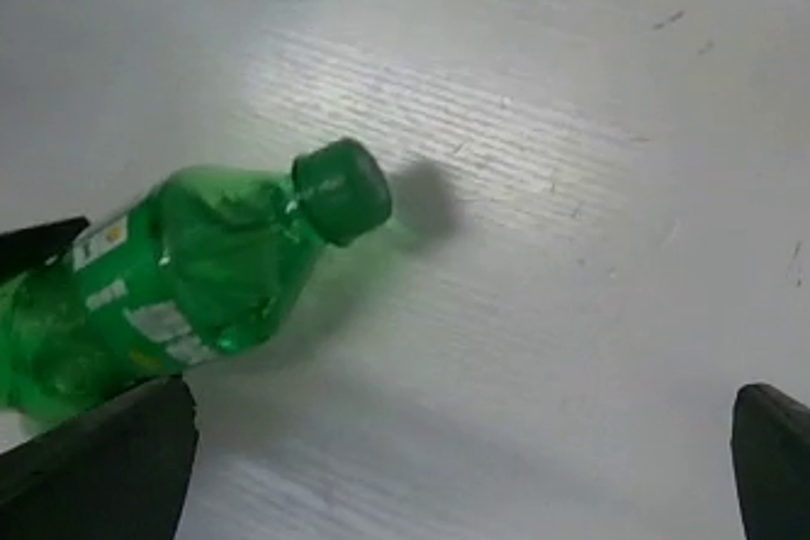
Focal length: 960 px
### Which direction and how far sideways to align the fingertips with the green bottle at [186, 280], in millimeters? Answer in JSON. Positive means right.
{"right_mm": -90}

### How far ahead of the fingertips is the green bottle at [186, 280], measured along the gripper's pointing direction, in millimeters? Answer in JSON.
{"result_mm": 106}

